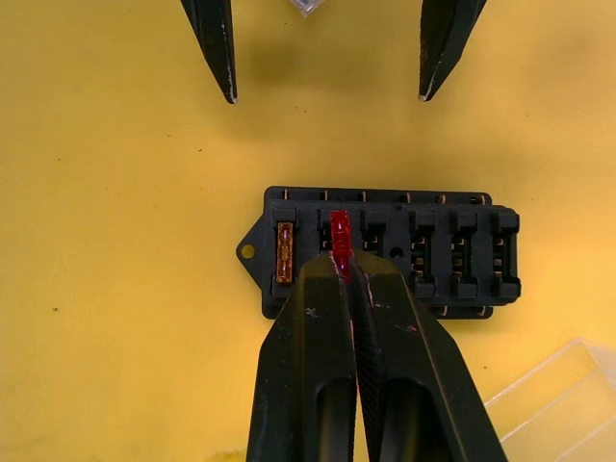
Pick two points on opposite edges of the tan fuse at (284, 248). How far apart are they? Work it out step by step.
Physical size ≈ 1.9 cm
Edges: (284, 282), (285, 222)
Size in the image = √((285 − 284)² + (282 − 222)²) = 60 px
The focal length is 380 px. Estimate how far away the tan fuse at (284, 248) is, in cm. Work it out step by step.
Distance from the camera = focal length × physical size ÷ size in the image = 380 × 1.9 ÷ 60 = 12.0 cm
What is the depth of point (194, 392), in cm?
13.9
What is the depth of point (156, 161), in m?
0.144
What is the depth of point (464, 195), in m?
0.145
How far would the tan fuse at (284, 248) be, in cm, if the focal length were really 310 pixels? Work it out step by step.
Distance from the camera = focal length × physical size ÷ size in the image = 310 × 1.9 ÷ 60 = 9.8 cm
